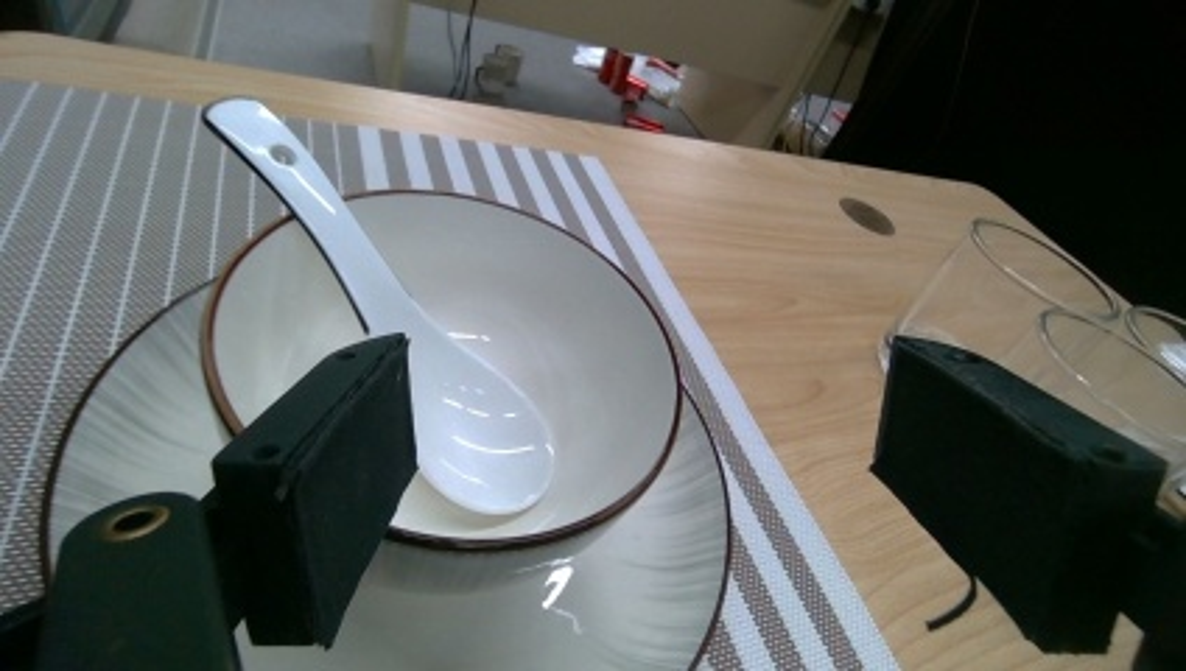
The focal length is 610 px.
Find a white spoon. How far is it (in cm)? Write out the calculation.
Pixel: (482, 448)
Endpoints: (210, 105), (529, 505)
Size in the image = √((529 - 210)² + (505 - 105)²) = 512 px
True size ≈ 13.8 cm
Distance from the camera = focal length · true size / size in the image = 610 · 13.8 / 512 = 16.4 cm
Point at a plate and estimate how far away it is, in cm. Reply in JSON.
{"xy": [599, 599], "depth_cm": 18.8}
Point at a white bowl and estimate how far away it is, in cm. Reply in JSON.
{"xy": [524, 294], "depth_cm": 19.6}
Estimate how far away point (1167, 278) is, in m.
1.042
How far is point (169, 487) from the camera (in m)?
0.161
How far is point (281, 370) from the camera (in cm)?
16.1
